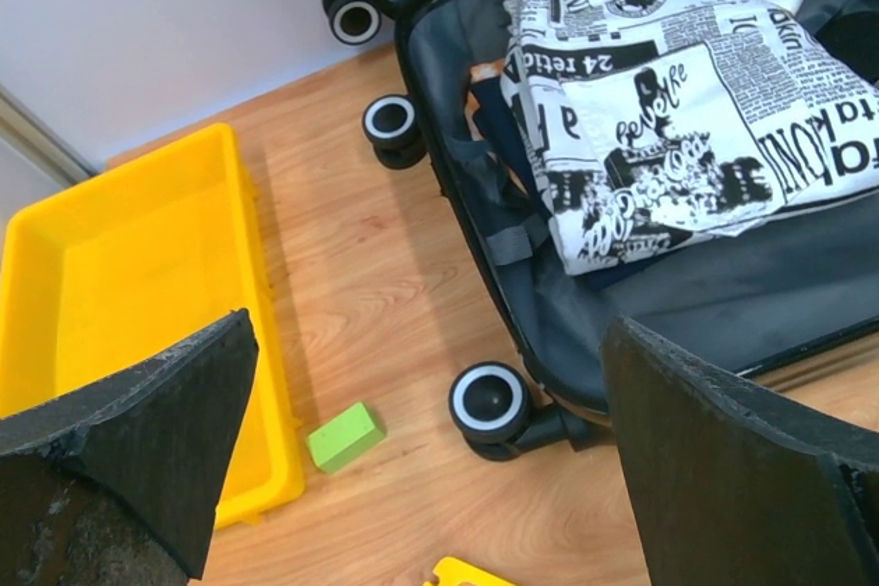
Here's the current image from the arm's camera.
width across the black wheel at column 490, row 403 ... 5.4 cm.
the small green block depth (from camera) ... 42.7 cm.
3D dist the black wheel at column 490, row 403 to the small green block at column 350, row 433 ... 10.7 cm.
